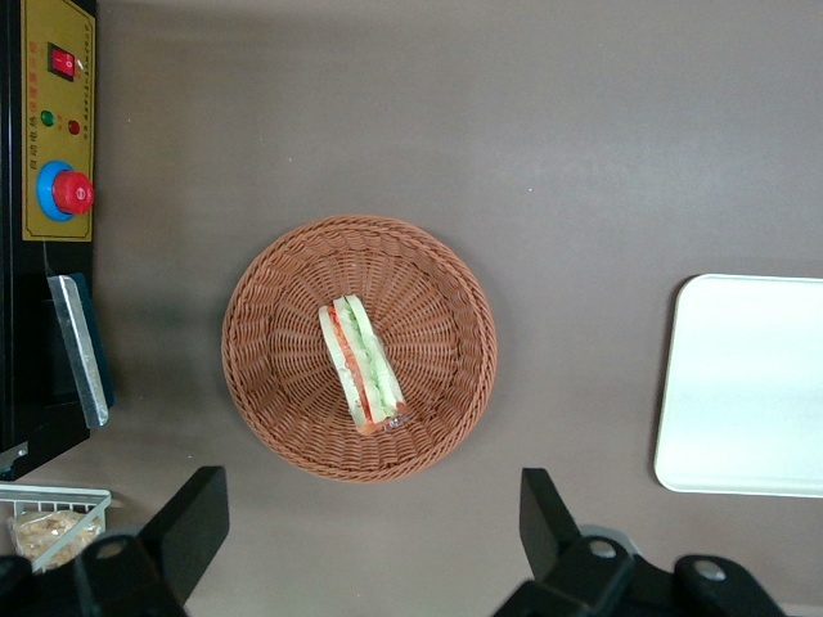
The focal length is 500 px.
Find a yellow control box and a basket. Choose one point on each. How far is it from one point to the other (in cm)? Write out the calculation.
Yellow control box: at (57, 122), depth ~ 47.4 cm
Basket: at (278, 411), depth ~ 57.0 cm
Difference across the image ~ 34.9 cm
Depth difference = 57.0 - 47.4 = 9.6 cm
Total distance = sqrt(difference across the image**2 + depth difference**2) = sqrt(34.9**2 + 9.6**2) = 36.2 cm
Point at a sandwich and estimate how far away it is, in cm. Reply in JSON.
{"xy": [359, 363], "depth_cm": 49.6}
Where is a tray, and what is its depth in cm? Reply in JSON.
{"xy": [746, 384], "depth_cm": 58.2}
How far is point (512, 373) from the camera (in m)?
0.587
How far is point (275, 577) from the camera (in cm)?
63.8
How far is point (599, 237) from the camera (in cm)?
55.8
